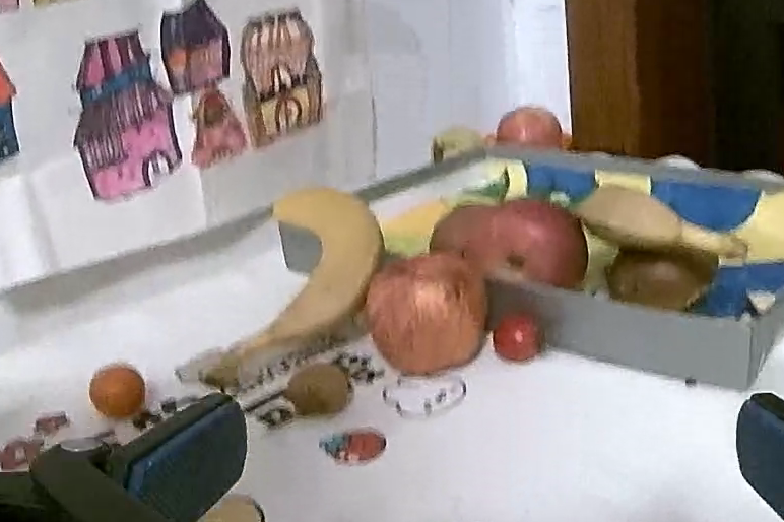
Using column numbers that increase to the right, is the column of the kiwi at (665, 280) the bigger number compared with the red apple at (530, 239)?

yes

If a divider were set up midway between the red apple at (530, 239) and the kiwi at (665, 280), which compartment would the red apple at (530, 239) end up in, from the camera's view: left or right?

left

